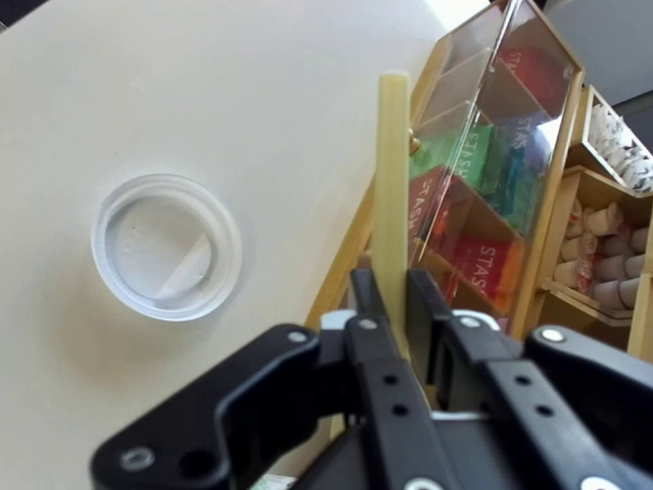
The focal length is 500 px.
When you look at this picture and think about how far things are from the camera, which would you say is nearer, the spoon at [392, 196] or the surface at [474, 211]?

the spoon at [392, 196]

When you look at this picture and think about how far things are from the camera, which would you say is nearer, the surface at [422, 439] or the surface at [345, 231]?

the surface at [422, 439]

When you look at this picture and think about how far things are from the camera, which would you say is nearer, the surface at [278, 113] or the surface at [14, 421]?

the surface at [14, 421]

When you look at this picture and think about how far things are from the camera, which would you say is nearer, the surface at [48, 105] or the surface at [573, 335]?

the surface at [573, 335]

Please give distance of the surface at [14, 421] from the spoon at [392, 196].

8.9 inches

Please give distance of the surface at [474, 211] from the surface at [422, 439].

12.4 inches

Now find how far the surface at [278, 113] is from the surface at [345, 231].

4.3 inches

